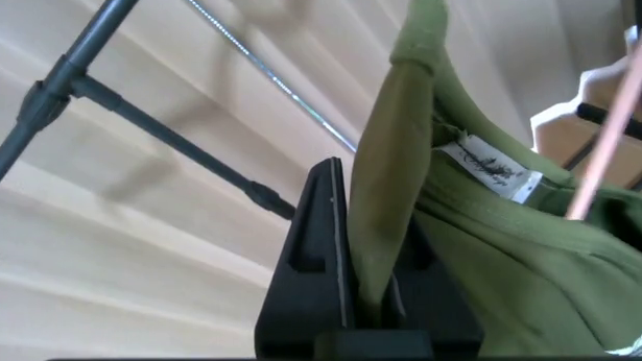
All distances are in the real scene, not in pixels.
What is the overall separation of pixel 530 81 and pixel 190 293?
115.1 cm

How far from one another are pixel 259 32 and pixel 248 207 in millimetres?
443

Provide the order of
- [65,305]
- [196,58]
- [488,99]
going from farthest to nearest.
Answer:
[488,99] > [65,305] > [196,58]

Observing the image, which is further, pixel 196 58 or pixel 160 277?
pixel 160 277

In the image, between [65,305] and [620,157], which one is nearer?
[65,305]

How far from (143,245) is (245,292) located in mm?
357

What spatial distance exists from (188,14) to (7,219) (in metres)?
0.521

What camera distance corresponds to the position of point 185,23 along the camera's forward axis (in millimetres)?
576

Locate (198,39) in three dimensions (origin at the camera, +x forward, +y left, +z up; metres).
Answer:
(0.599, 0.214, 0.248)

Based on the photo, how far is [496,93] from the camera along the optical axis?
0.979 metres

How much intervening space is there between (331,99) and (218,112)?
9.51 inches

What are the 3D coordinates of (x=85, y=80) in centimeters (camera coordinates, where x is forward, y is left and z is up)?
(37.4, 25.9, 10.9)

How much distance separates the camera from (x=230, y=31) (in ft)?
1.959

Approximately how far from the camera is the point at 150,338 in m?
0.945

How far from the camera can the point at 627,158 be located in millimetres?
980

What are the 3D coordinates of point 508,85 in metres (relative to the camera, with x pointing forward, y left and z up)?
(0.982, -0.540, 0.275)

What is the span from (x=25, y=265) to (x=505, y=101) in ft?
4.149

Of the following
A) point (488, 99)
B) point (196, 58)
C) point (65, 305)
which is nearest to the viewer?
point (196, 58)

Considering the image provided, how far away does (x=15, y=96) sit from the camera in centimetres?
54.8

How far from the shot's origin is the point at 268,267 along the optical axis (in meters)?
0.962

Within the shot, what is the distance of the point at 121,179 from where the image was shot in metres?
0.675

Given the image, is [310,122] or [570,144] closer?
[310,122]

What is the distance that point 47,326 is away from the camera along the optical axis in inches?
31.24
